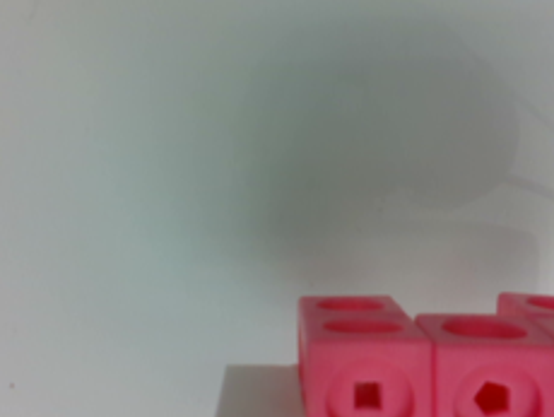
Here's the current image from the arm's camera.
What is the distance between the camera and pixel (338,49)?
1. 262 millimetres
2. 383 millimetres
3. 123 millimetres
4. 180 millimetres
4
Give me the range from the camera to pixel (451,27).
1. 875 millimetres
2. 517 millimetres
3. 180 millimetres
4. 305 millimetres
3
Distance of pixel (340,49) relative to pixel (237,295)?
1. 66 millimetres
2. 40 millimetres
1
Find the distance between pixel (237,295) and the camera.
1. 92 millimetres
2. 184 millimetres
2
Could you estimate how far pixel (516,268) is from the camera?
1. 291 millimetres
2. 185 millimetres
2
